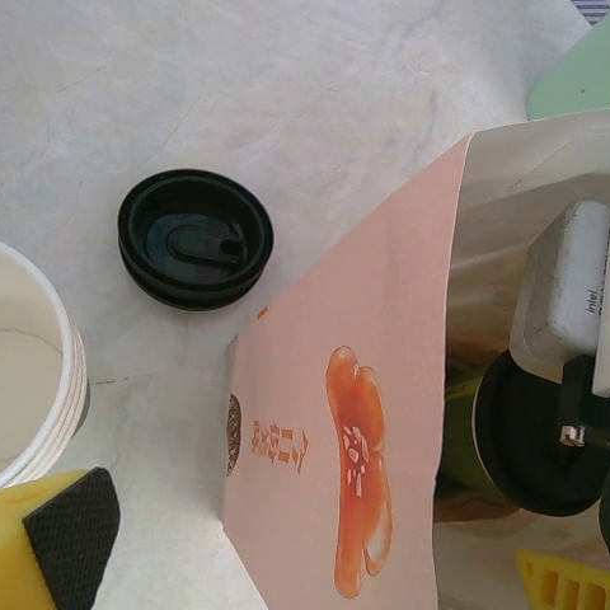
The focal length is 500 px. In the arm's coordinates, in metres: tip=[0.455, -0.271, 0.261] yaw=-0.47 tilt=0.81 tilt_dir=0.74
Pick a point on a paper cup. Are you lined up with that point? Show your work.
Paper cup: at (20, 369)
Spot straight below the gripper: (225, 470)
Offset right in the image ≈ -0.103 m
Offset up in the image ≈ 0.049 m
Image right, in the arm's axes = (cos(yaw), sin(yaw)) = (cos(-0.47), sin(-0.47)) = (0.892, -0.453)
Image up, in the arm's axes = (-sin(yaw), cos(yaw)) = (0.453, 0.892)
Move = offset right × image right + offset up × image up = -0.103 × (0.892, -0.453) + 0.049 × (0.453, 0.892) = (-0.070, 0.090) m
Target = tip + move = (0.455, -0.271) + (-0.070, 0.090) = (0.385, -0.181) m
Length of the move = √((-0.070)² + 0.090²) = 0.114 m
Lined up (within 0.02 m)? 0.114 ≥ 0.02, so no
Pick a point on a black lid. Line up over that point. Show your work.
Black lid: at (196, 234)
Spot straight below the gripper: (225, 470)
Offset right in the image ≈ -0.028 m
Offset up in the image ≈ 0.143 m
Image right, in the arm's axes = (cos(yaw), sin(yaw)) = (cos(-0.47), sin(-0.47)) = (0.892, -0.453)
Image up, in the arm's axes = (-sin(yaw), cos(yaw)) = (0.453, 0.892)
Move = offset right × image right + offset up × image up = -0.028 × (0.892, -0.453) + 0.143 × (0.453, 0.892) = (0.040, 0.140) m
Target = tip + move = (0.455, -0.271) + (0.040, 0.140) = (0.495, -0.131) m
Length of the move = √(0.040² + 0.140²) = 0.146 m
Already lined up (within 0.02 m)? 0.146 ≥ 0.02, so no
